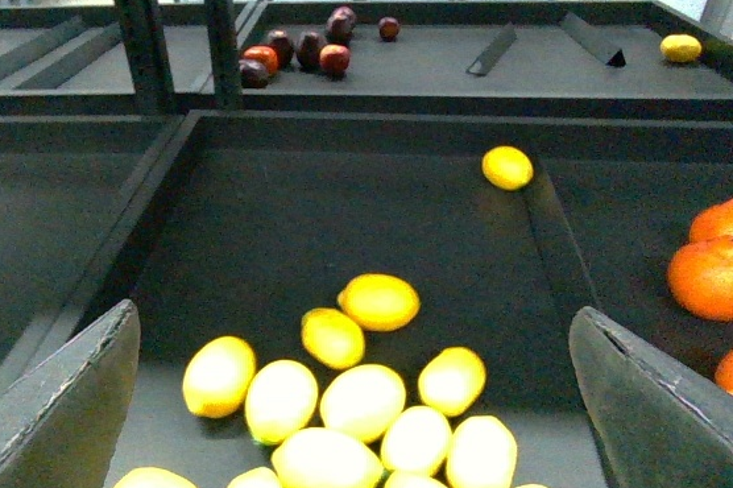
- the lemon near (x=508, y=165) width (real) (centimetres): 8
